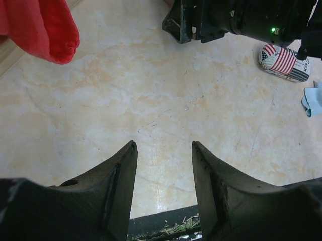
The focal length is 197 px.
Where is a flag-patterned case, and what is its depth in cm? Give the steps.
Position in the image: (285, 62)
Edge pixels: (279, 77), (289, 49)
Apparent span = √((289 - 279)² + (77 - 49)²) = 30 px
True span ≈ 6.4 cm
Depth = focal length × true span / apparent span = 197 × 6.4 / 30 = 42.0 cm
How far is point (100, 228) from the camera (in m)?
0.069
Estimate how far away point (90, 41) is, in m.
0.293
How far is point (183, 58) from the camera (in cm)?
35.9
